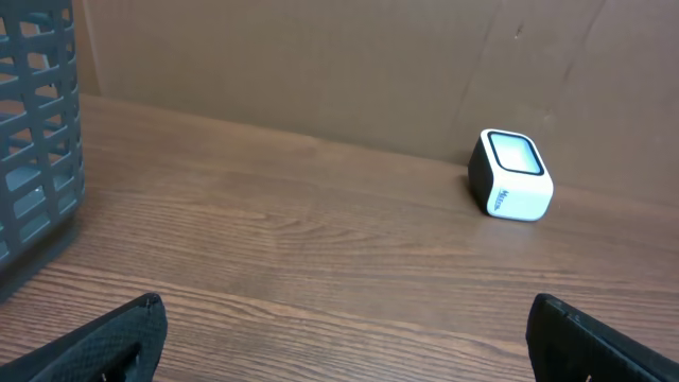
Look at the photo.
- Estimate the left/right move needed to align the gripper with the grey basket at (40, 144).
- From here, 21.1 centimetres left.
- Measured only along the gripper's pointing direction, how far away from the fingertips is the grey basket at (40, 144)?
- About 15.9 centimetres.
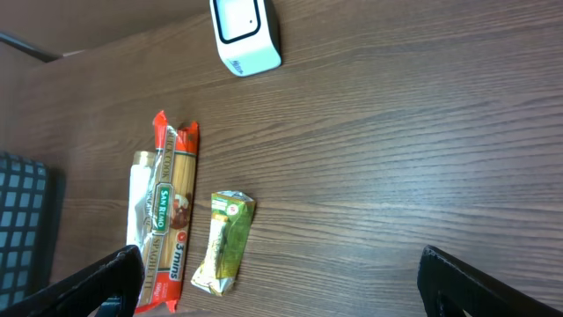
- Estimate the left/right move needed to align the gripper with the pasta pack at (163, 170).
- From here, 18.4 centimetres left.
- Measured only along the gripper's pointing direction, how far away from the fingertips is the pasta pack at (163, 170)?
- About 32.5 centimetres.
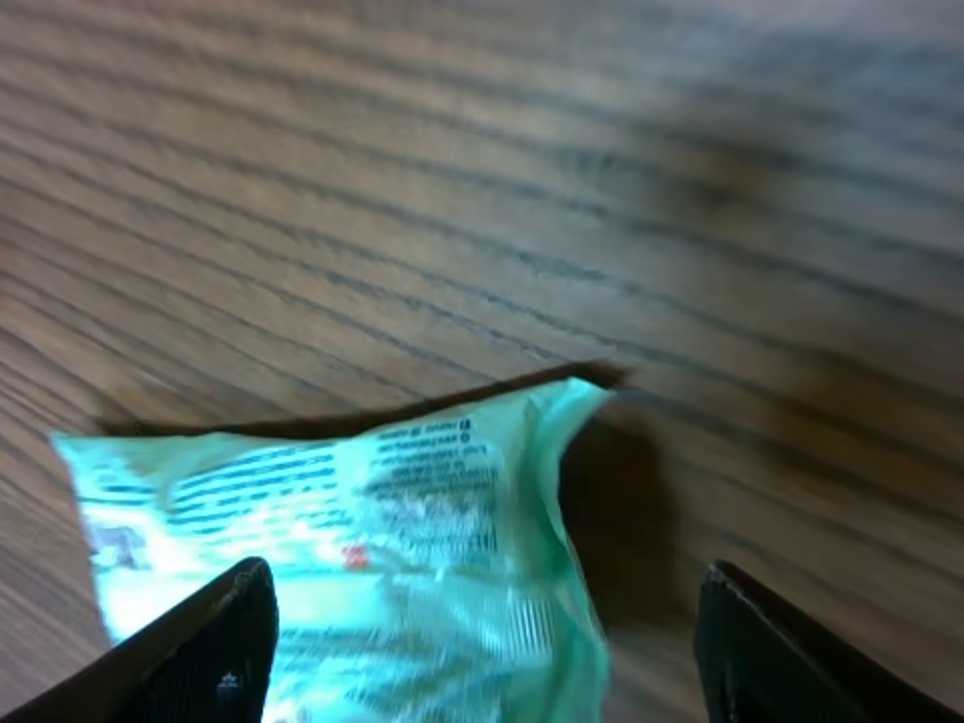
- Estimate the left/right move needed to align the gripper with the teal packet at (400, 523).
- From here, 1.6 centimetres left.
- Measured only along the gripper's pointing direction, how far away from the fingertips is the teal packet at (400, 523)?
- About 2.9 centimetres.
